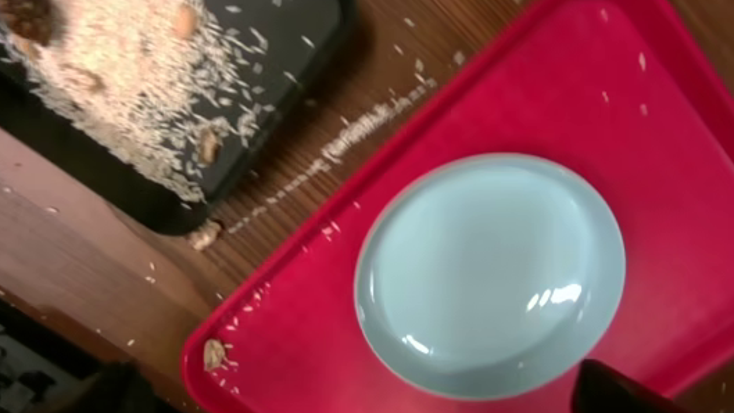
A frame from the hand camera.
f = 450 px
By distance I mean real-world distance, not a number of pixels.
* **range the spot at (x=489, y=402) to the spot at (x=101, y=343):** 31 centimeters
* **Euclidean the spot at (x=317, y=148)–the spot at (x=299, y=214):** 5 centimeters
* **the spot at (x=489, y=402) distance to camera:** 36 centimeters
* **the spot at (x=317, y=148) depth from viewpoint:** 30 centimeters
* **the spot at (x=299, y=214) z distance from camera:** 31 centimeters
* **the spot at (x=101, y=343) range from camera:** 34 centimeters
